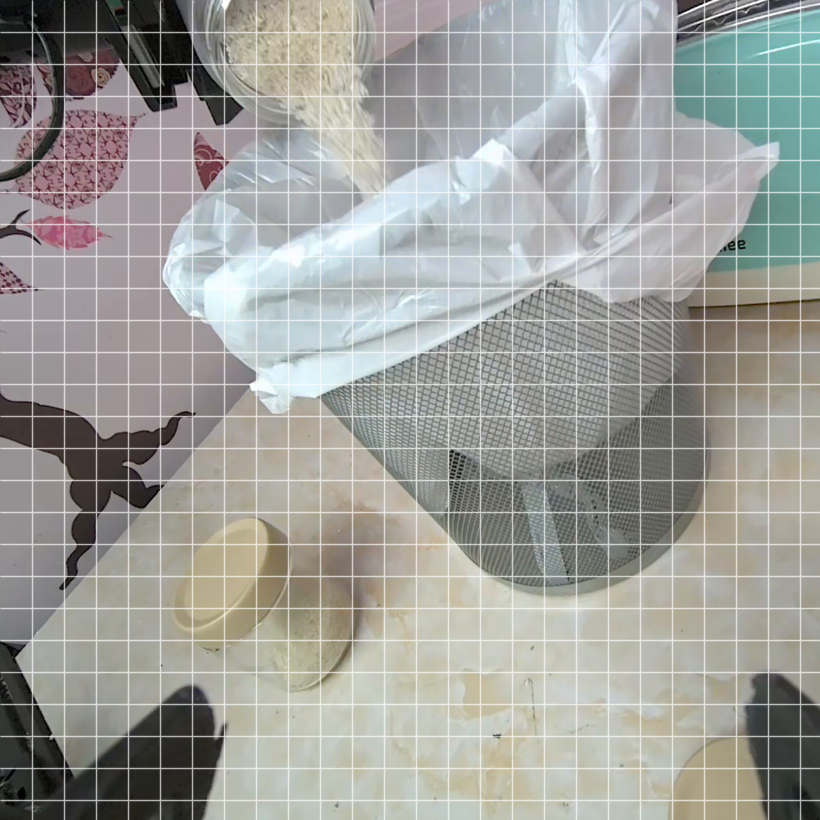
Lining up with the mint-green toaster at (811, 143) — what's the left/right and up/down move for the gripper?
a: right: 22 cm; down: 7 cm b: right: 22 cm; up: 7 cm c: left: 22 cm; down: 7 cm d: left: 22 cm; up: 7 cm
b
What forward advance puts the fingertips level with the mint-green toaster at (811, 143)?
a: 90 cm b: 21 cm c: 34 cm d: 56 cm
c
